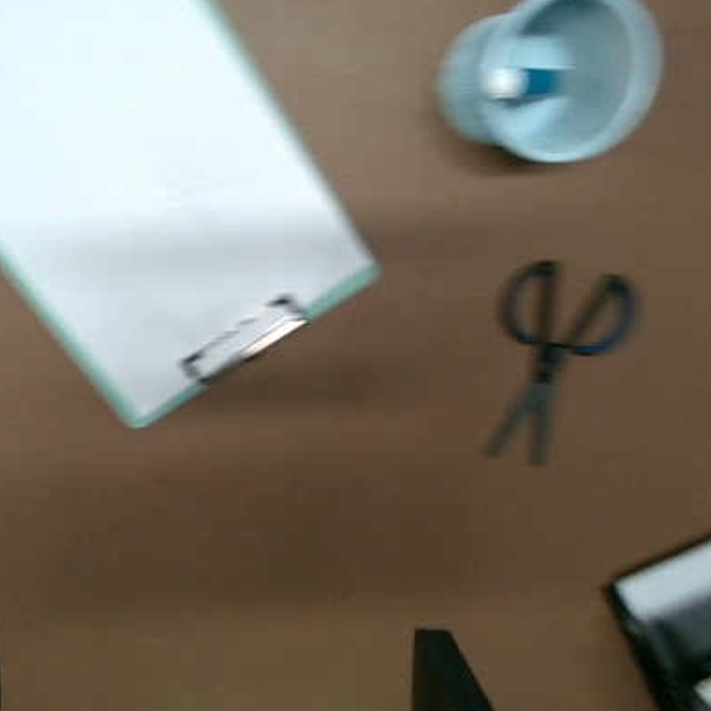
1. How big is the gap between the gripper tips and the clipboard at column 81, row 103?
41 cm
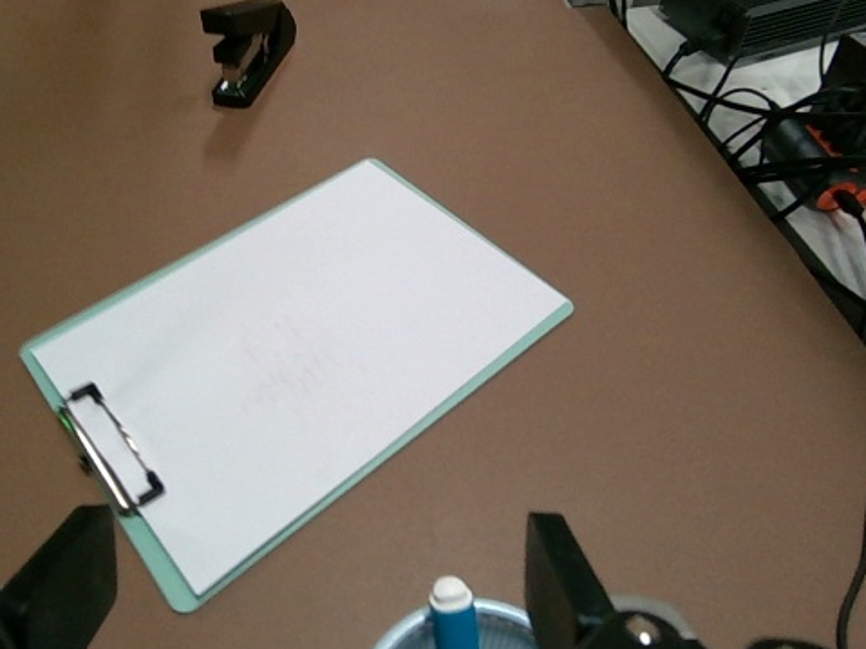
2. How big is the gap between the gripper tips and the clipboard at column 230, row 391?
29 cm
